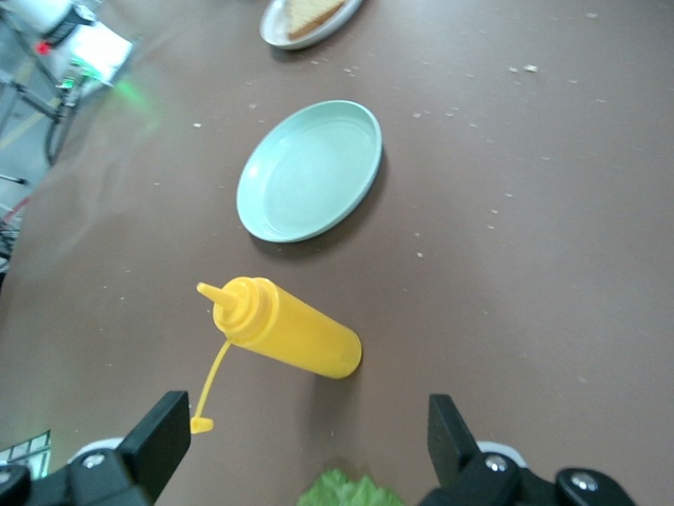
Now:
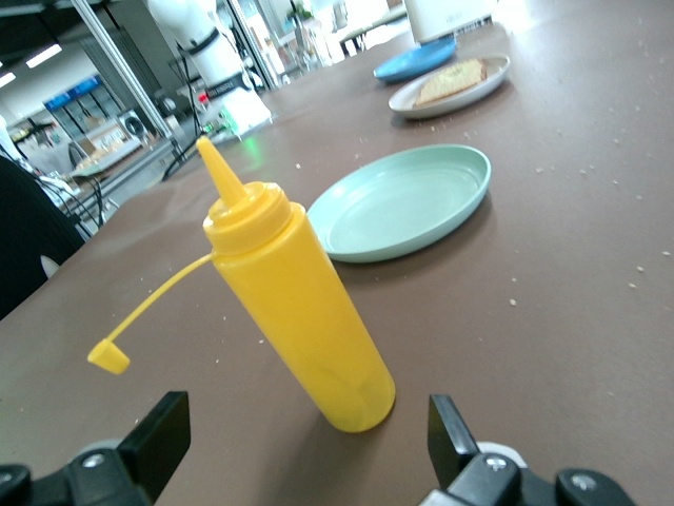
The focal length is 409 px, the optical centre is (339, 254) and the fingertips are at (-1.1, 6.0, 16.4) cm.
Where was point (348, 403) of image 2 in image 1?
[336, 368]
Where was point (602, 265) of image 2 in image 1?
[472, 211]
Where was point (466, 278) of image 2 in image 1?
[383, 239]
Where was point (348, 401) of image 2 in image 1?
[336, 367]
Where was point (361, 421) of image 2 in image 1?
[346, 371]
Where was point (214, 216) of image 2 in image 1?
[224, 322]
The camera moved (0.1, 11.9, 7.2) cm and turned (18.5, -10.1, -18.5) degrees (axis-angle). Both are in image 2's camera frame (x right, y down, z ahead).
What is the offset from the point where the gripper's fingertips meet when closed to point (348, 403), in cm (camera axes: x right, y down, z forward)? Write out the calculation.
Match in image 1: (336, 368)
Lens distortion: small
Without the rotation = (336, 368) rotated by (-18.5, 10.1, 18.5) degrees = (347, 534)
Parallax in y = 534 - 403 = 131 px
Pixels from centre = 534 - 254 = 280 px
Depth = (focal length · move down - pixels from centre · move ahead) / parallax = (409 · 11.9 - 280 · 7.2) / 131 = (4867.1 - 2016) / 131 = 2851.1 / 131 = 21.8 cm
Right of the camera = (x - centre x) · depth / focal length = (348 - 339) · 21.8 / 409 = 0.5 cm
Down from the camera = (y - centre y) · depth / focal length = (403 - 254) · 21.8 / 409 = 7.9 cm
From the fingertips = (right, down, depth) - fingertips = (0.5, 7.9, 21.8) - (-1.1, 6.0, 16.4) = (1.6, 1.9, 5.4) cm
If I closed now, would that point be between the fingertips? no
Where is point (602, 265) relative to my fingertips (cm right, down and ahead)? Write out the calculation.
Match in image 1: (472, 211)
Lens distortion: small
Without the rotation = (472, 211) rotated by (-18.5, 10.1, 18.5) degrees = (549, 408)
Parallax in y = 408 - 265 = 143 px
Pixels from centre = 408 - 254 = 154 px
Depth = (focal length · move down - pixels from centre · move ahead) / parallax = (409 · 11.9 - 154 · 7.2) / 143 = (4867.1 - 1108.8) / 143 = 3758.3 / 143 = 26.3 cm
Right of the camera ≈ 17.1 cm
Down from the camera ≈ 0.7 cm
From the fingertips = (right, down, depth) - fingertips = (17.1, 0.7, 26.3) - (-1.1, 6.0, 16.4) = (18.2, -5.3, 9.9) cm
If I closed now, would that point be between the fingertips? no
